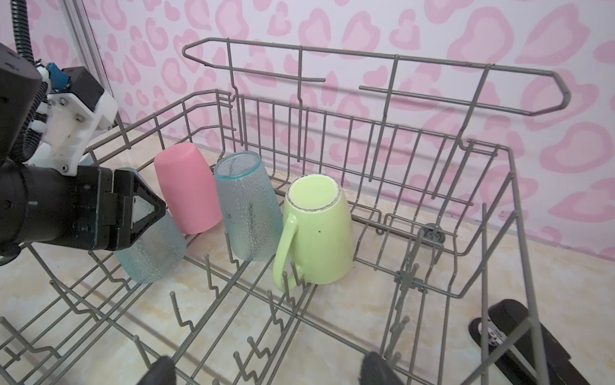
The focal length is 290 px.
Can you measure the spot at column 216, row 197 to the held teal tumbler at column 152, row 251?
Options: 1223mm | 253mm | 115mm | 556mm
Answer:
115mm
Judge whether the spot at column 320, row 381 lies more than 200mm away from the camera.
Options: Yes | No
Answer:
Yes
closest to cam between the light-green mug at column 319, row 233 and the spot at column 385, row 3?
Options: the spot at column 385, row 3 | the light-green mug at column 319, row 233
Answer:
the light-green mug at column 319, row 233
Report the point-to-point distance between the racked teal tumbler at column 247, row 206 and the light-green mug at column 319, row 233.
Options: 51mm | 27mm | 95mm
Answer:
95mm
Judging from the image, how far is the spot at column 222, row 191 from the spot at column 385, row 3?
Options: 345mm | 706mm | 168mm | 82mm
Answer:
345mm
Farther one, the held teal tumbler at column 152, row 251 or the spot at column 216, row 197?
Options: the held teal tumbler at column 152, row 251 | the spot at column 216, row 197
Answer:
the spot at column 216, row 197
